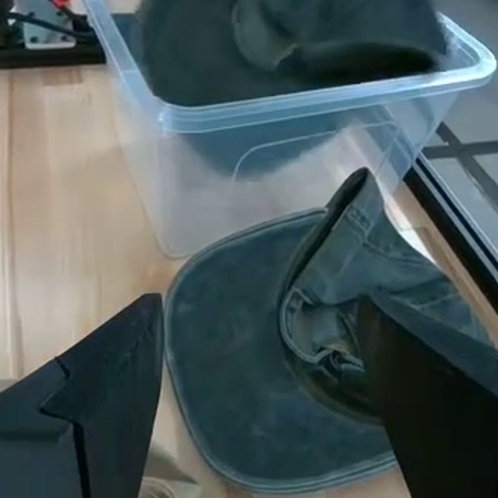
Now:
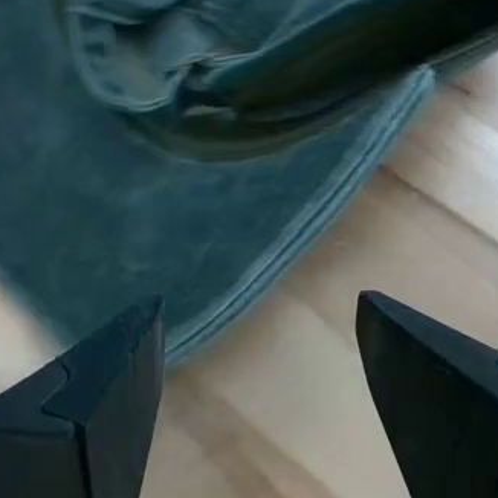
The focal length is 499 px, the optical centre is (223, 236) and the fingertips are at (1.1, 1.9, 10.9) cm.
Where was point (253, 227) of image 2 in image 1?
[335, 453]
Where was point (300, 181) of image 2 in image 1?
[367, 445]
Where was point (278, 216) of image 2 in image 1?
[350, 456]
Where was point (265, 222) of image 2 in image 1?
[341, 454]
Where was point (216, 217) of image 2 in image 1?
[315, 435]
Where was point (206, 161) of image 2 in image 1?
[317, 401]
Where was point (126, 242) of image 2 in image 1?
[260, 416]
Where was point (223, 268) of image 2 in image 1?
[311, 464]
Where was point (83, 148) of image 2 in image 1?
[259, 354]
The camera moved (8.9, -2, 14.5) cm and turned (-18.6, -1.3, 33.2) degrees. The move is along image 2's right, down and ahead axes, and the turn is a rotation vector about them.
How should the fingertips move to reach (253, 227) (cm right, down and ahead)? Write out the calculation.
Match in image 1: (335, 453)
Lens distortion: small
Corrected for the turn = (335, 453) rotated by (18.6, 1.3, -33.2) degrees = (391, 196)
Disparity in x = 391 - 253 = 138 px
Pixels from centre = 391 - 223 = 168 px
Depth = (focal length × move right - pixels from centre × move ahead) / disparity = (499 × 8.9 - 168 × 14.5) / 138 = (4441.1 - 2436) / 138 = 2005.1 / 138 = 14.5 cm
Right of the camera = (x - centre x) × depth / focal length = (253 - 223) × 14.5 / 499 = 0.9 cm
Down from the camera = (y - centre y) × depth / focal length = (227 - 236) × 14.5 / 499 = -0.3 cm
From the fingertips = (right, down, depth) - fingertips = (0.9, -0.3, 14.5) - (1.1, 1.9, 10.9) = (-0.2, -2.2, 3.6) cm
Is that point where the fingertips would close? no
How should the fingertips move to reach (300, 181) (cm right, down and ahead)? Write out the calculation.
Match in image 1: (367, 445)
Lens distortion: small
Corrected for the turn = (367, 445) rotated by (18.6, 1.3, -33.2) degrees = (414, 173)
Disparity in x = 414 - 300 = 114 px
Pixels from centre = 414 - 223 = 191 px
Depth = (focal length × move right - pixels from centre × move ahead) / disparity = (499 × 8.9 - 191 × 14.5) / 114 = (4441.1 - 2769.5) / 114 = 1671.6 / 114 = 14.7 cm
Right of the camera = (x - centre x) × depth / focal length = (300 - 223) × 14.7 / 499 = 2.3 cm
Down from the camera = (y - centre y) × depth / focal length = (181 - 236) × 14.7 / 499 = -1.6 cm
From the fingertips = (right, down, depth) - fingertips = (2.3, -1.6, 14.7) - (1.1, 1.9, 10.9) = (1.2, -3.5, 3.8) cm
Is that point where the fingertips would close? no
